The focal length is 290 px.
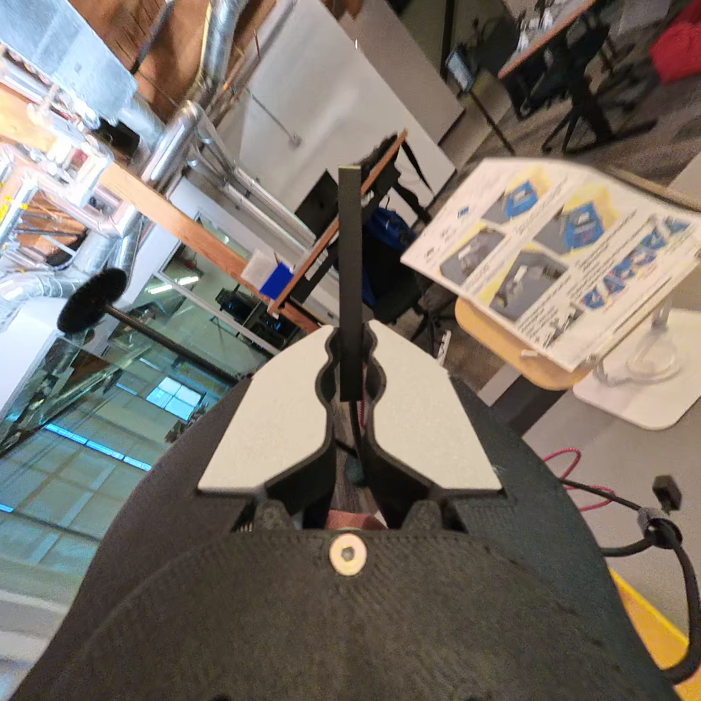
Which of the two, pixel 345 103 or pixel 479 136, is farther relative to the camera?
pixel 479 136

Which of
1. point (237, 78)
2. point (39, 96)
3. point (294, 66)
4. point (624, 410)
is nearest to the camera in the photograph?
point (624, 410)

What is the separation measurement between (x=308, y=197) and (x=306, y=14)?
3759mm

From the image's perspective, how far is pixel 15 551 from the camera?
139.46 inches

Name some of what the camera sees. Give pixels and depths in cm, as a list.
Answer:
- black plug (666, 492): 29.2 cm
- grey worktop (625, 474): 47.7 cm

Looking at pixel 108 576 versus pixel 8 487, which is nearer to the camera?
pixel 108 576

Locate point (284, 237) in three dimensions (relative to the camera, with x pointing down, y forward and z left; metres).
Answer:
(-1.606, 4.193, 0.940)

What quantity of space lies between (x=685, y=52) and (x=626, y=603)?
3.066 meters

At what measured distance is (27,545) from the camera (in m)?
3.661

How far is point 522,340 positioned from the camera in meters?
0.495

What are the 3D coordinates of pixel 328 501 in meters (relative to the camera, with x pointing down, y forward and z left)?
(0.597, 1.165, 0.086)

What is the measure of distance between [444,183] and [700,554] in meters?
5.146

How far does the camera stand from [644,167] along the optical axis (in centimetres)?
173.7

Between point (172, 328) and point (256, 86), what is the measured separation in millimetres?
3602

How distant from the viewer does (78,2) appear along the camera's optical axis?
6.306ft

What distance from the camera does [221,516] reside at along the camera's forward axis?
5.8 cm

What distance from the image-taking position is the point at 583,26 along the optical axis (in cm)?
291.4

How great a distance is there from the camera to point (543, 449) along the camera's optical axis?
599mm
